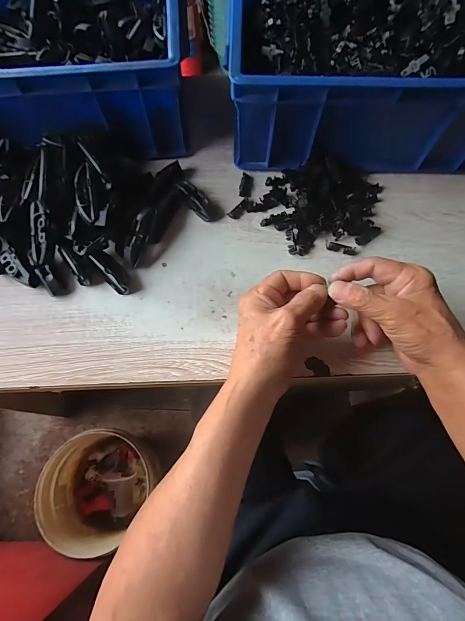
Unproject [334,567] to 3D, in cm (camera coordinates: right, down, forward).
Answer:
(9.8, 24.5, 32.3)

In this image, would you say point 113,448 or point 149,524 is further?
point 113,448

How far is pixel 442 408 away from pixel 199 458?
22.1 cm

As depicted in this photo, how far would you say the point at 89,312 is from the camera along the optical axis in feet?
1.25

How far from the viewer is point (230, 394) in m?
0.29

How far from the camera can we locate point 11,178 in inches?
15.19

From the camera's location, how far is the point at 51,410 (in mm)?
1001

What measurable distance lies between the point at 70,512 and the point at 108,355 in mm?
773

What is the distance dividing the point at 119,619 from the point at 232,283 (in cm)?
31.7

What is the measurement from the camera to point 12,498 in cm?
97.3

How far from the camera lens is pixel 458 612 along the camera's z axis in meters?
0.26

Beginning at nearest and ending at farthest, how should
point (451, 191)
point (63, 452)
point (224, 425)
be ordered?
point (224, 425)
point (451, 191)
point (63, 452)

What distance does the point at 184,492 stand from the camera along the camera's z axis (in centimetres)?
28.6

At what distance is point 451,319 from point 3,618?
90.0cm

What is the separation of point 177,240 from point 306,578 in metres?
0.38

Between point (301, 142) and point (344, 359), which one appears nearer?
point (344, 359)

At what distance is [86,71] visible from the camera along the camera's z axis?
340 mm

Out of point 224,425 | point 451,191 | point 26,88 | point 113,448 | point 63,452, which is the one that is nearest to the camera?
point 224,425

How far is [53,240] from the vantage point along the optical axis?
1.260 ft

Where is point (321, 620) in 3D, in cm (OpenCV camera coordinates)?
(7.2, 25.0, 27.4)

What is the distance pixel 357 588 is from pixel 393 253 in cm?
34.7

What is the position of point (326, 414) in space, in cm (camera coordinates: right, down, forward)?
(29.8, 32.9, 106.7)

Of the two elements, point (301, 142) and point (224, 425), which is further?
point (301, 142)
